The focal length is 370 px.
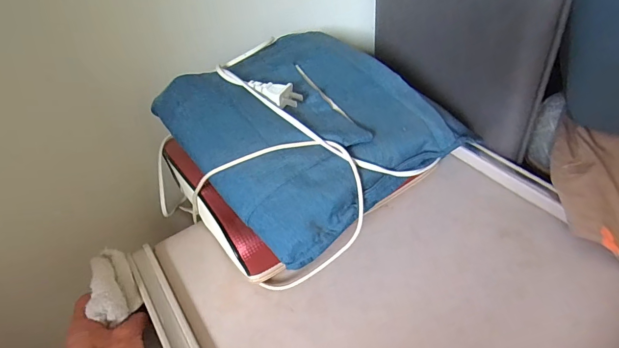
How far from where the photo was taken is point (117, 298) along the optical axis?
36.8cm

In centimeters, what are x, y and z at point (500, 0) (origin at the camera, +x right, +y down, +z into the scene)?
(20.8, -18.9, 40.6)

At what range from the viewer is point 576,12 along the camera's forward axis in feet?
1.26

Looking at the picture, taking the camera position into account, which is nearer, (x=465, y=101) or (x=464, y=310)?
(x=464, y=310)

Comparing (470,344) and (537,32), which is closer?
(470,344)

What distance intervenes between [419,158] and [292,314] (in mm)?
204

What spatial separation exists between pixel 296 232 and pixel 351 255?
119 millimetres

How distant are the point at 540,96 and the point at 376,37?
0.26 metres

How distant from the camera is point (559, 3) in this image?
373 millimetres

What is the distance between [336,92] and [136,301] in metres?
0.30

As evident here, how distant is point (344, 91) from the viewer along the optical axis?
0.42 metres

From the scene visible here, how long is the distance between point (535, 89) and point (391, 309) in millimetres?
301

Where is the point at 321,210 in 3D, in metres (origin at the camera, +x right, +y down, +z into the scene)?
(0.011, 0.032, 0.328)

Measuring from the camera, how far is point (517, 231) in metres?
0.41

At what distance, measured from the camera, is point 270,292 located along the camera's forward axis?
0.38 metres

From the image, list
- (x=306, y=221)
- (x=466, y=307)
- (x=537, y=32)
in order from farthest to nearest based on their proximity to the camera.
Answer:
(x=537, y=32), (x=466, y=307), (x=306, y=221)

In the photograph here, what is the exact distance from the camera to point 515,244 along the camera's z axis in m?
0.41

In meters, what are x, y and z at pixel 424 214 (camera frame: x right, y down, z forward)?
(0.136, 0.048, 0.440)

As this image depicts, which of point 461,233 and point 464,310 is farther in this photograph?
point 461,233

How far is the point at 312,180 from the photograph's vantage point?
0.34 m

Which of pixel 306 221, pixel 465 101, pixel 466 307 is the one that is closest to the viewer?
pixel 306 221

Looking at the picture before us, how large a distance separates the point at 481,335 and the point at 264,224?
0.22 metres

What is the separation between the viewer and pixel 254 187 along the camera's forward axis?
1.087 ft
